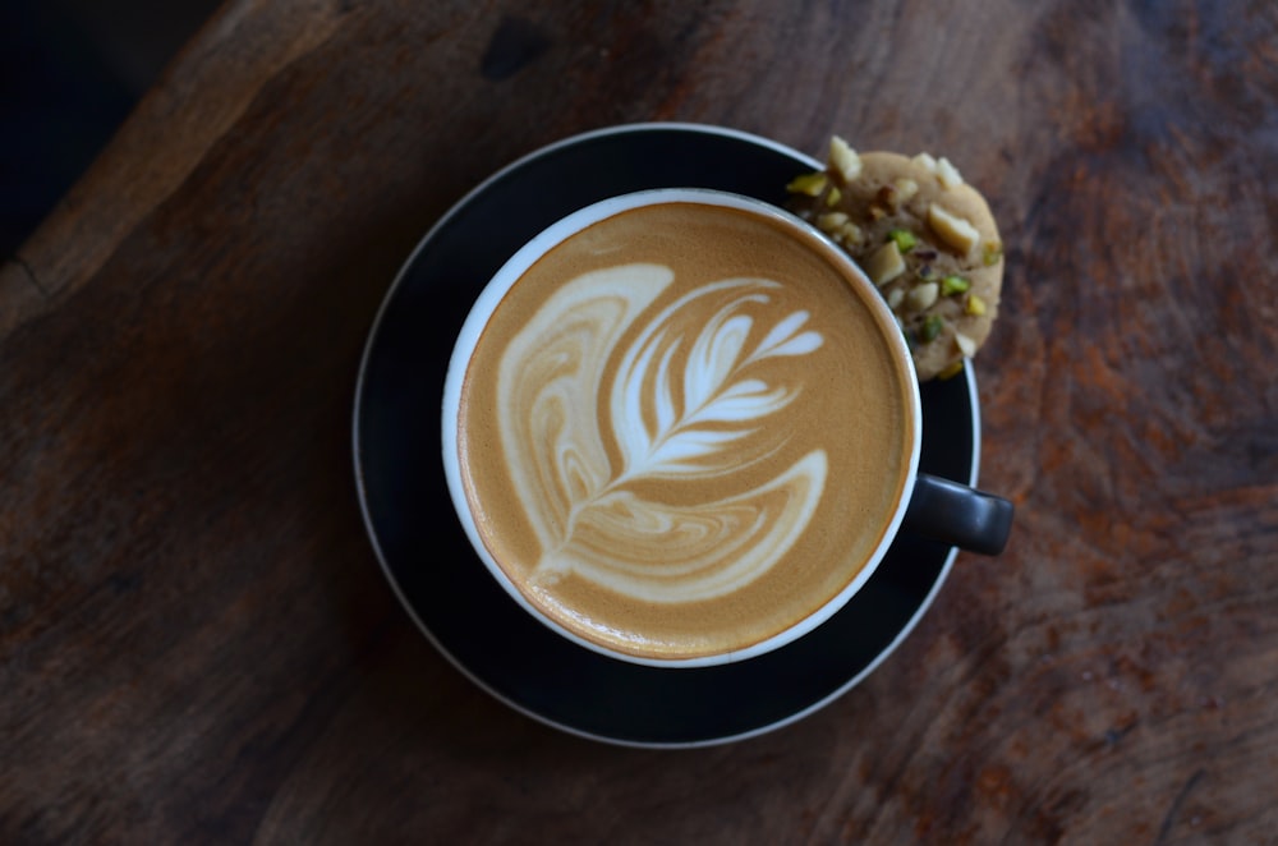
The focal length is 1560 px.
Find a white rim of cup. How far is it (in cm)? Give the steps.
Location: (510, 280)
Endpoints: (479, 295), (890, 545)
Apparent span = sqrt((890 - 479)^2 + (545 - 295)^2) = 481 px
Actual span: about 10.5 cm
Depth = focal length * actual span / apparent span = 1560 * 10.5 / 481 = 34.1 cm
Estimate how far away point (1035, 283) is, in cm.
40.4
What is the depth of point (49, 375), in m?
0.391
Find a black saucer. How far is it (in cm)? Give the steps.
Location: (446, 548)
Endpoints: (461, 201), (738, 738)
Apparent span = sqrt((738 - 461)^2 + (738 - 201)^2) = 604 px
Actual span: about 14.6 cm
Depth = focal length * actual span / apparent span = 1560 * 14.6 / 604 = 37.7 cm
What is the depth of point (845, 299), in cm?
34.6
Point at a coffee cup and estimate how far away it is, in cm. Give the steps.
Location: (692, 430)
Endpoints: (454, 353), (1006, 533)
Apparent span = sqrt((1006 - 454)^2 + (533 - 353)^2) = 581 px
Actual span: about 12.9 cm
Depth = focal length * actual span / apparent span = 1560 * 12.9 / 581 = 34.6 cm
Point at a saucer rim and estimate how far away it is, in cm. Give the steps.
Location: (362, 479)
Endpoints: (474, 188), (776, 730)
Apparent span = sqrt((776 - 474)^2 + (730 - 188)^2) = 620 px
Actual span: about 14.9 cm
Depth = focal length * actual span / apparent span = 1560 * 14.9 / 620 = 37.5 cm
